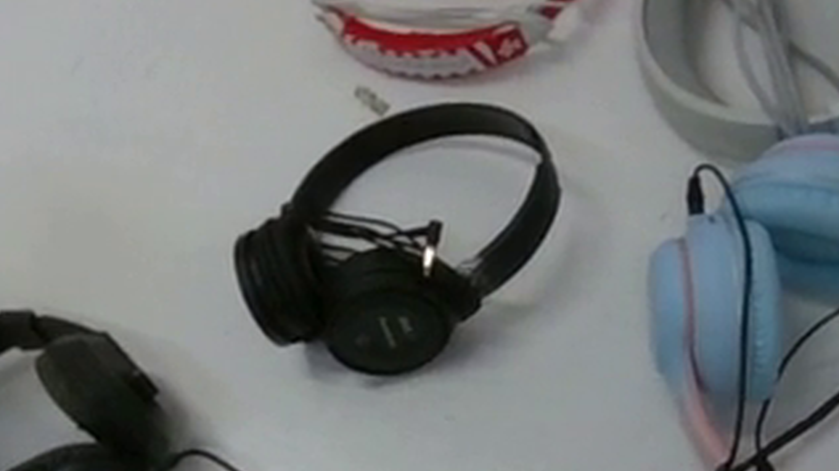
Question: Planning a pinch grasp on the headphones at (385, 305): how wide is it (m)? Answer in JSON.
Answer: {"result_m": 0.178}

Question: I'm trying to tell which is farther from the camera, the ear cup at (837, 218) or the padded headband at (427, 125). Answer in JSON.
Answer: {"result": "padded headband"}

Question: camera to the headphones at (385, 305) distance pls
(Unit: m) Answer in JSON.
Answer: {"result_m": 0.526}

